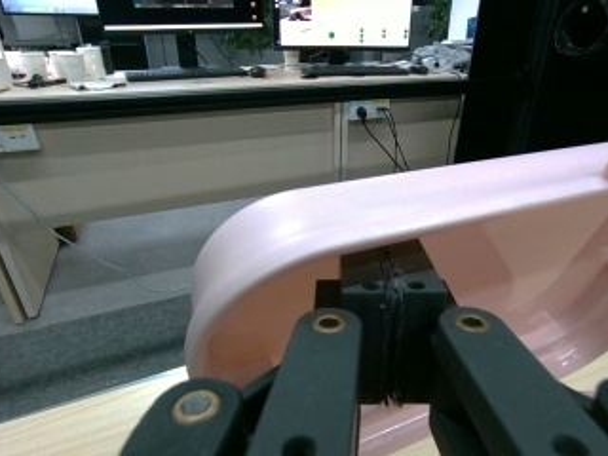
Operator: How far away from the viewer does pixel 367,94 sit (m)? Number only.
Robot: 1.07
Operator: What's the length of the vector from pixel 367,94 to pixel 105,371 (m)? Number only.
Robot: 1.10
Operator: I'd like to know which is nearer the camera: pixel 118,67 or pixel 515,23.
Robot: pixel 515,23
Operator: Which is farther out, pixel 158,301 or pixel 97,240?
Robot: pixel 97,240
Operator: How far away from the viewer does pixel 105,371 sit (m)? Number only.
Robot: 1.27
Operator: What's the depth to pixel 268,94 (m)? Number only.
Robot: 0.96
